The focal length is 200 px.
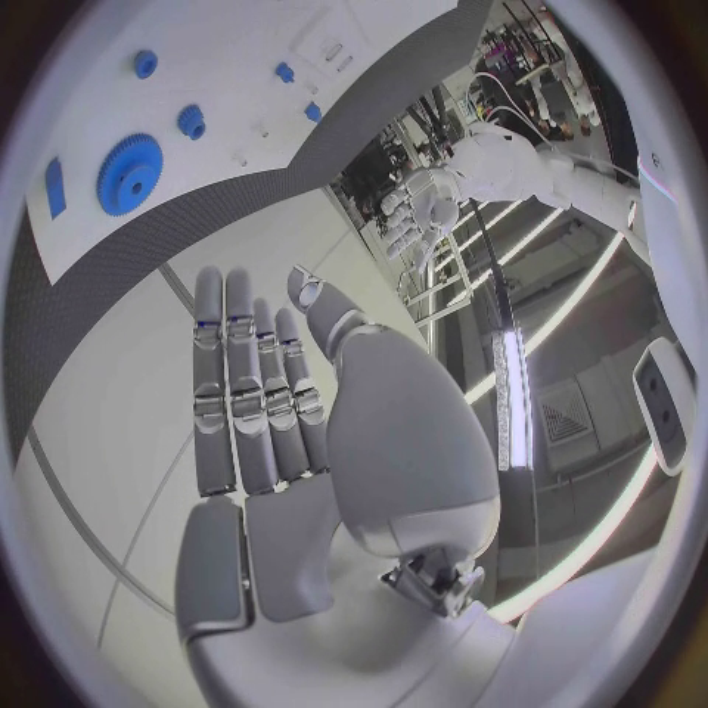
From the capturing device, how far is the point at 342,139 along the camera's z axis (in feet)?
1.20

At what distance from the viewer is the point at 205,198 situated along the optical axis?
19.9cm

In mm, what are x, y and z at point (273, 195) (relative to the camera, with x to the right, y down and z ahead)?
(-166, -291, 379)

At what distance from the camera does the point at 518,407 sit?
18.47 inches

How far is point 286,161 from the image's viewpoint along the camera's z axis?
292 mm

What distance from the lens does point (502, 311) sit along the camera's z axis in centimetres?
57.3

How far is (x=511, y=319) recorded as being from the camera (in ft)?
1.79

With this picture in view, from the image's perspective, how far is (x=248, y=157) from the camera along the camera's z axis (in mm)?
199

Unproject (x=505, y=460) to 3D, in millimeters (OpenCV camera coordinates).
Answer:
(472, 253, 450)

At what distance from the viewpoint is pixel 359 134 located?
0.40 m

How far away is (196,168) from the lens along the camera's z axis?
141 mm

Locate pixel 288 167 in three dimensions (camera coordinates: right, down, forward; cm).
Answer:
(-11.6, -29.9, 31.7)
